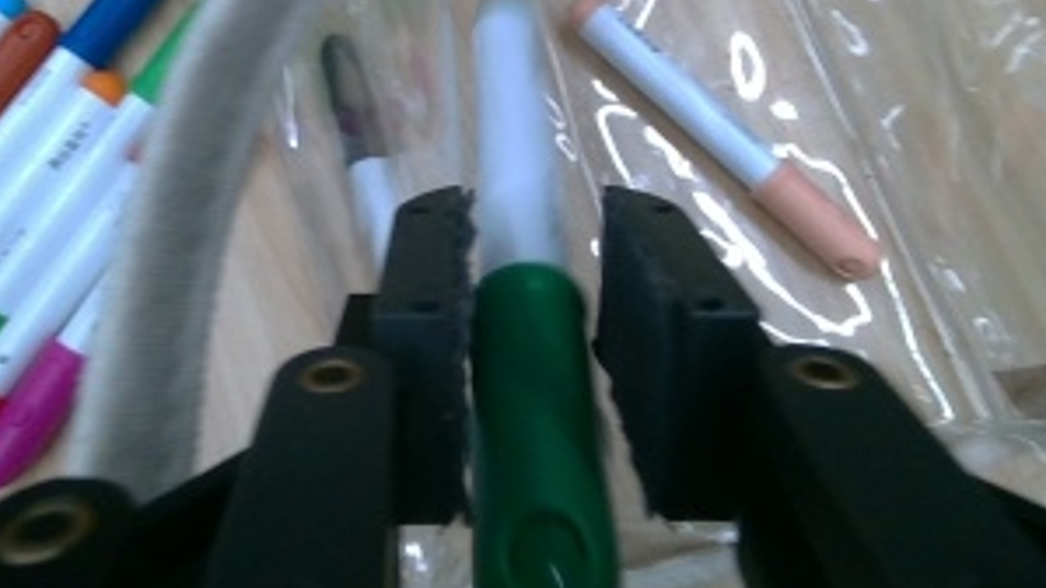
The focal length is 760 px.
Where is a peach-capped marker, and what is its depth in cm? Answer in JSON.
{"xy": [823, 225], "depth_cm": 25.2}
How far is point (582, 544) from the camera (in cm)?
7.7
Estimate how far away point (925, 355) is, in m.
0.253
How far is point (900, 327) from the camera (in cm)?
25.5
